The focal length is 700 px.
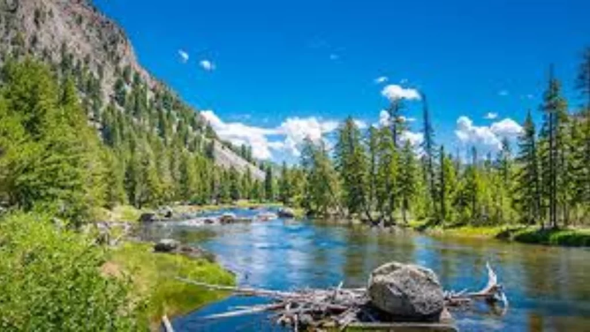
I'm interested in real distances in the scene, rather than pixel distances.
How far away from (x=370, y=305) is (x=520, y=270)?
830 inches

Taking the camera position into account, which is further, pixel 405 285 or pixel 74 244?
pixel 405 285

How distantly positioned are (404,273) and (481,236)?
51390 millimetres

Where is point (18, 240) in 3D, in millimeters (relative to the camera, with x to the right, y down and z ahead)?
(-8359, 2258, 21047)

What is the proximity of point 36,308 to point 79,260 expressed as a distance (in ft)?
12.9

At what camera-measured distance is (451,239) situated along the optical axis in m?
75.9

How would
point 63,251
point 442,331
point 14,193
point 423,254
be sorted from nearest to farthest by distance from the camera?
point 63,251 < point 442,331 < point 14,193 < point 423,254

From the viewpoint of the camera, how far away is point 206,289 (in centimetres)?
3753

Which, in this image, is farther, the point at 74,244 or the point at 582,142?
the point at 582,142

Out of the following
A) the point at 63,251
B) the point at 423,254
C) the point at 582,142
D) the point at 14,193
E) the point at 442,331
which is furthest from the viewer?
the point at 582,142

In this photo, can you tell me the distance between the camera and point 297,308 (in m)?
30.9

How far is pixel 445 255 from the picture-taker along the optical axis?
57938 mm

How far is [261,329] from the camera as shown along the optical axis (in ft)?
97.1

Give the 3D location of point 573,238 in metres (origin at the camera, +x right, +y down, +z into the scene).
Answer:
(26.78, 6.95, 66.88)

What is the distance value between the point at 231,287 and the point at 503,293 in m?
15.3

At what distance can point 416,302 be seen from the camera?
98.4 ft

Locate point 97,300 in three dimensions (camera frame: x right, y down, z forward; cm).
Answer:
(-491, 334, 1725)

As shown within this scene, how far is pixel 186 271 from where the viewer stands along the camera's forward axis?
4222cm

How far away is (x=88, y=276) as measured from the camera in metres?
17.8

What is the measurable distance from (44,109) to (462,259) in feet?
121

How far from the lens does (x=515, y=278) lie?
44406mm

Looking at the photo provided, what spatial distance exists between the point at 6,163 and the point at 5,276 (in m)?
29.8

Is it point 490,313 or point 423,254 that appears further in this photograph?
point 423,254
